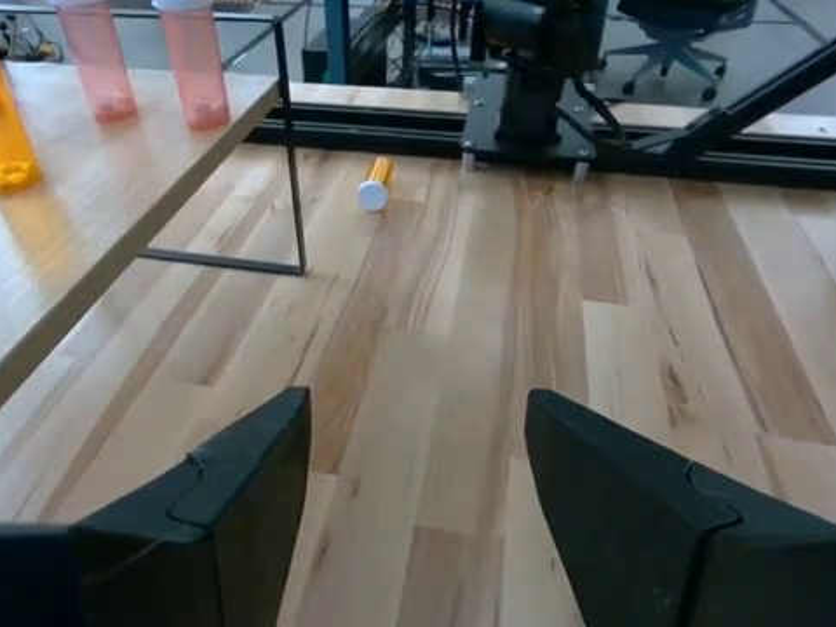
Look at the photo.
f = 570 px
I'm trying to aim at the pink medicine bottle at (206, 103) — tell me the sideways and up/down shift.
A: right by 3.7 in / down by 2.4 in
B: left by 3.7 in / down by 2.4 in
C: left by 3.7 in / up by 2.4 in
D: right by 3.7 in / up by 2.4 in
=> C
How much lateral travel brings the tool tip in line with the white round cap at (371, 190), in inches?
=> left by 0.7 in
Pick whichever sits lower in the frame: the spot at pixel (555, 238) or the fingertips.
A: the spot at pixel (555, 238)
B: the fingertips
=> B
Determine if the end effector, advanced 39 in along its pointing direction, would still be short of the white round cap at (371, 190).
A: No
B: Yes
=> A
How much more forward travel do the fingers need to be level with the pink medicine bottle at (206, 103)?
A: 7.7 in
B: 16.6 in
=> A
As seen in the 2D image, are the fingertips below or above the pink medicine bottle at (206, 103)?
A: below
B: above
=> A
